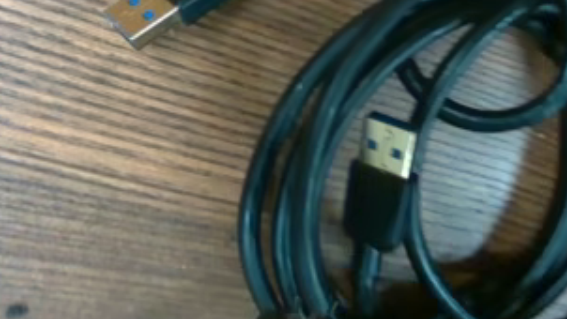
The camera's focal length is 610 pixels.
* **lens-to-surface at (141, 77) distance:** 5.6 inches
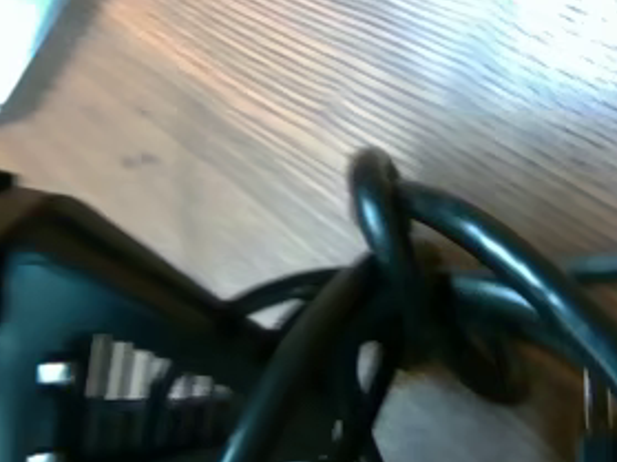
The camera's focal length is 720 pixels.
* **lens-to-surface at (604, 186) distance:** 6.7 inches
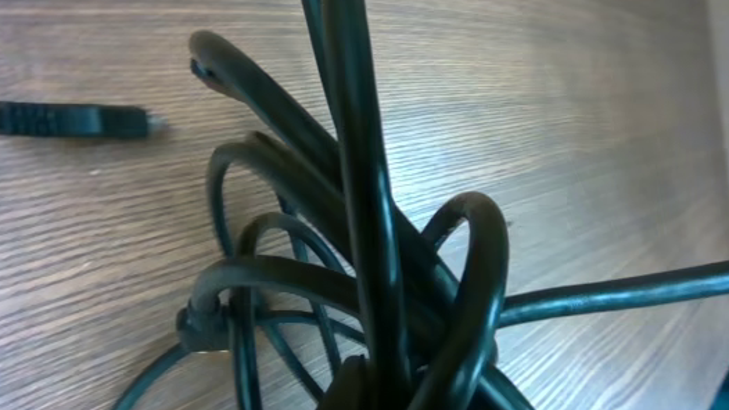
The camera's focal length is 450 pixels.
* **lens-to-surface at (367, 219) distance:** 2.7 inches
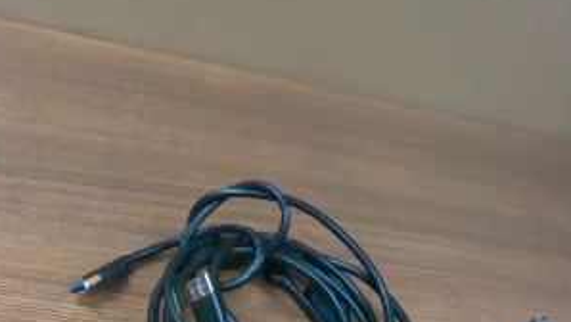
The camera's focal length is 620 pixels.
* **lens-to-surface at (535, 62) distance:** 27.0 inches
